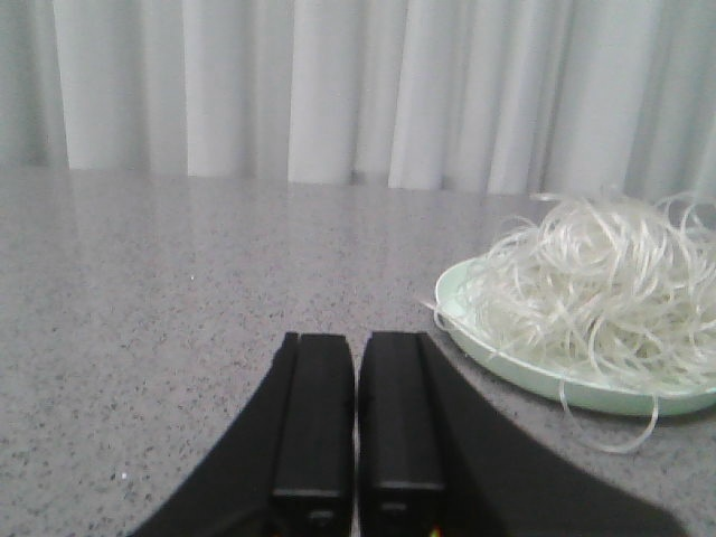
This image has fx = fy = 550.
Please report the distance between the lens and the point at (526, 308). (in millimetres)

310 mm

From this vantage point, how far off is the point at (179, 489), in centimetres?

6.8 cm

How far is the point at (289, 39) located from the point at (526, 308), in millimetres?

504 mm

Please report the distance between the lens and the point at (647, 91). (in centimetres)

67.9 cm

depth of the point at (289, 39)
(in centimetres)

68.2 cm

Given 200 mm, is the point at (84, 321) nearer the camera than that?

nope

